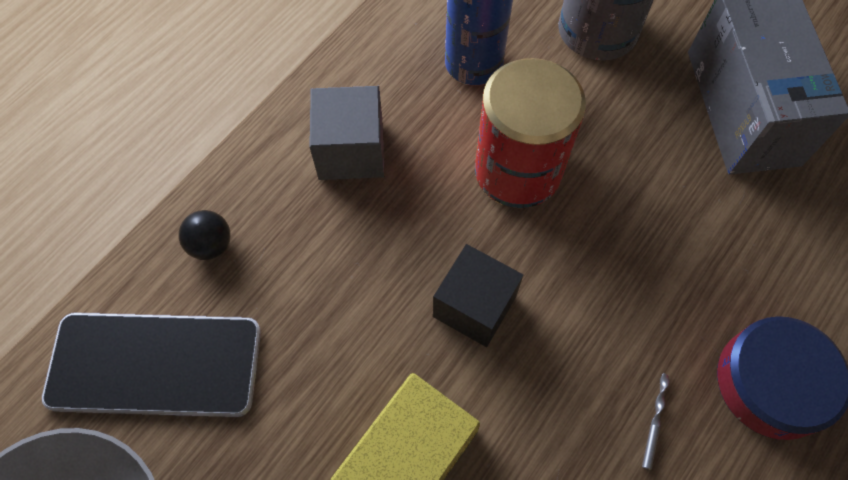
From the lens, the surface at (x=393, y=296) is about 0.585m away.
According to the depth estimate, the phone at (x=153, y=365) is 0.554m from the camera.
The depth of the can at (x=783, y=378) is 0.522m.
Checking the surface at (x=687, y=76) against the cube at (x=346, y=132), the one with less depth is the cube at (x=346, y=132).
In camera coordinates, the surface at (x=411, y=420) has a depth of 0.514m.
